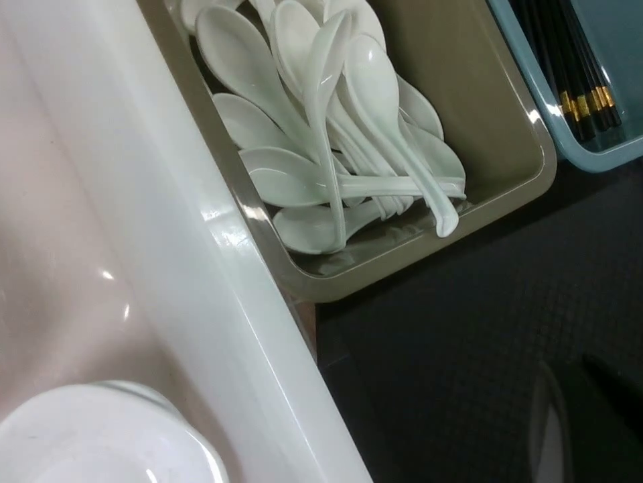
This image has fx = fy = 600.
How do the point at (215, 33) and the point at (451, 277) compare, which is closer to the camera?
point at (215, 33)
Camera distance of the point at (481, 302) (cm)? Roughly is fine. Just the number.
46
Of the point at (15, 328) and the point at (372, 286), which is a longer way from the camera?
point at (372, 286)
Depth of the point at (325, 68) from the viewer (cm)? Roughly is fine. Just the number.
40
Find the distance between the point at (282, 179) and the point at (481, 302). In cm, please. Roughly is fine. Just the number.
19
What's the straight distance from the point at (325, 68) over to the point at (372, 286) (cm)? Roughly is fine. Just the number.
15
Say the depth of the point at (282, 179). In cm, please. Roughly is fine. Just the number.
39
